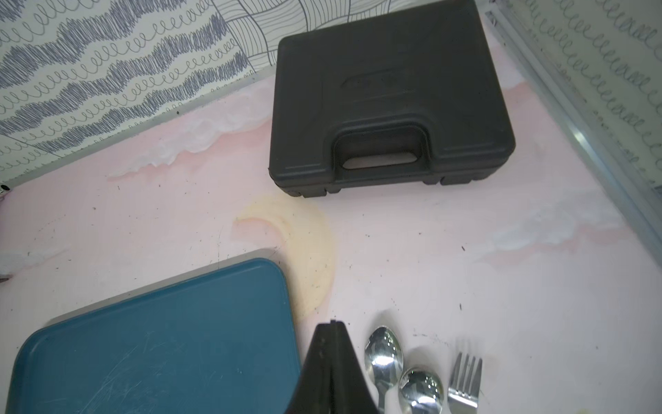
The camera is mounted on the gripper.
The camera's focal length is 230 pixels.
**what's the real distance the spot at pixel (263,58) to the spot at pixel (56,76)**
That's roughly 29.0 cm.

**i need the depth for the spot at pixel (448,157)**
Roughly 21.0 cm from the viewpoint.

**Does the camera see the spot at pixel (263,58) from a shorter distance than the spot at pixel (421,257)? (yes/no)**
No.

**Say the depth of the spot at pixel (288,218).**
Approximately 29.2 cm.

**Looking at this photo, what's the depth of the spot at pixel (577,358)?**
The depth is 19.7 cm.

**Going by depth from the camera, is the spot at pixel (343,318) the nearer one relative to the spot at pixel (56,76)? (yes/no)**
Yes.

